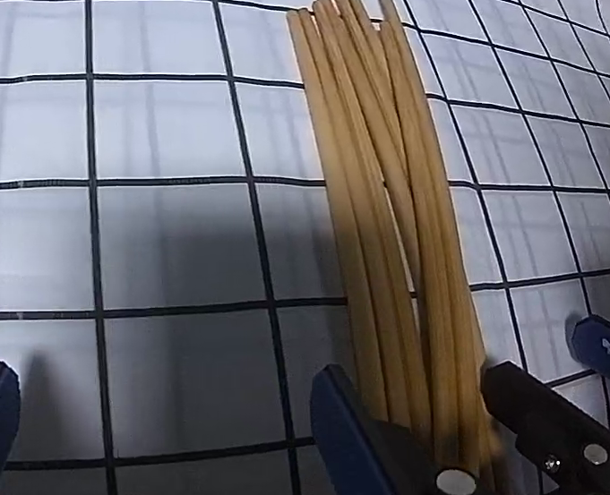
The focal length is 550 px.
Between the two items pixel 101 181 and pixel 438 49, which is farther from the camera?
pixel 438 49

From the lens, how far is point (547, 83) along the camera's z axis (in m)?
0.261

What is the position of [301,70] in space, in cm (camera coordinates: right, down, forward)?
(0.1, -6.4, 19.3)

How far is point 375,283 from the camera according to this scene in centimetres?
16.9

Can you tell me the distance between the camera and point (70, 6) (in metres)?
0.169

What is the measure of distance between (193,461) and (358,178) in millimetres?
102

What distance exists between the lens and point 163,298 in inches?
5.68

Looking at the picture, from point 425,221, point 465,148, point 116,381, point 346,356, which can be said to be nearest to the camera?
point 116,381

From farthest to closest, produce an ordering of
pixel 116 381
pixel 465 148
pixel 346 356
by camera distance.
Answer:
pixel 465 148 → pixel 346 356 → pixel 116 381

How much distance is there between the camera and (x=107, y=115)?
15.9cm

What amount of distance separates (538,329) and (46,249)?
17.3 cm

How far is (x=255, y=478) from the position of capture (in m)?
0.136

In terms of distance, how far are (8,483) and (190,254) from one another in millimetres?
80

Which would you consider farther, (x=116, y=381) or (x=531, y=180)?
(x=531, y=180)

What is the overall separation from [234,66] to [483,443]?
0.494 ft

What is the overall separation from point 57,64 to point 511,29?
23.0 centimetres

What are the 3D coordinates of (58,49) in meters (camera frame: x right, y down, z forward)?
(-0.080, -0.067, 0.161)

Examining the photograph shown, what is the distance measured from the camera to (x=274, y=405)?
5.71 inches

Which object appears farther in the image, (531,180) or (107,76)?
(531,180)

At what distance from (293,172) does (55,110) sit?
0.078 metres

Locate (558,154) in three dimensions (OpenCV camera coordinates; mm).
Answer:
(123, -42, 240)

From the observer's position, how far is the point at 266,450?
0.458ft

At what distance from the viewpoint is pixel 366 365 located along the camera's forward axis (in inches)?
6.22
